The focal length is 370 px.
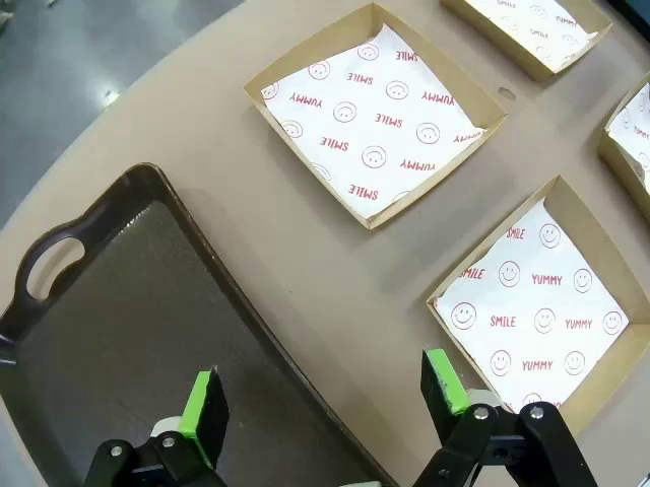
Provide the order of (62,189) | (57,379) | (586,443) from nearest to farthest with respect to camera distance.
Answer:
(586,443), (57,379), (62,189)

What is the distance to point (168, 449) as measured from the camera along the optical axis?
0.268ft

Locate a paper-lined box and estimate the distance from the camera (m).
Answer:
[488, 245], 0.225 m

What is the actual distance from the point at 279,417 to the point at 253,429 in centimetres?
2.2

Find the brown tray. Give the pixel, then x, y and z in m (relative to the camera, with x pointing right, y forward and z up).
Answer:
[103, 336], at (-0.181, 0.257, -0.072)

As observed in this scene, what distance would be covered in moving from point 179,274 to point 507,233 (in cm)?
24.0

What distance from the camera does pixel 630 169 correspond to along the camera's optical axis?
0.695ft

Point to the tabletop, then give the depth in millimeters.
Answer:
[306, 255], 252 millimeters

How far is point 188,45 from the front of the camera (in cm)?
29.8

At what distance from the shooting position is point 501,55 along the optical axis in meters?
0.26

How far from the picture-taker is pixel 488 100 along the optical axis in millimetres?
238

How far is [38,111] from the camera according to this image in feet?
3.03

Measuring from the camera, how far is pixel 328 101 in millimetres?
268

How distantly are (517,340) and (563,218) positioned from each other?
96mm

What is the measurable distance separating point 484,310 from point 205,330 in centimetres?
19.5

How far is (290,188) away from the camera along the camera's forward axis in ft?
0.86

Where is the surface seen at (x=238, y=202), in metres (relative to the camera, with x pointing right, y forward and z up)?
(-0.064, 0.264, 0.034)

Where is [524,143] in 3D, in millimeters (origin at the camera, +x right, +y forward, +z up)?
(155, 249, 82)

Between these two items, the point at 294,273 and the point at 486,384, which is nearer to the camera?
the point at 486,384

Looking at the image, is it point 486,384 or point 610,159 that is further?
point 610,159
